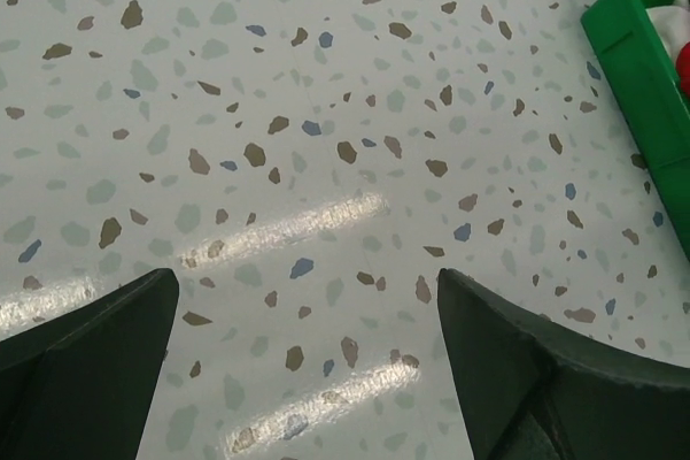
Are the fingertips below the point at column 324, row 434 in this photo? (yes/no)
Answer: No.
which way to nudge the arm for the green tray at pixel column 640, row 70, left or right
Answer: My answer: right.
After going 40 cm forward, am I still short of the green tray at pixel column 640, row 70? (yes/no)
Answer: no
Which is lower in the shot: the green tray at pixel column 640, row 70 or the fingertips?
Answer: The fingertips are lower in the shot.
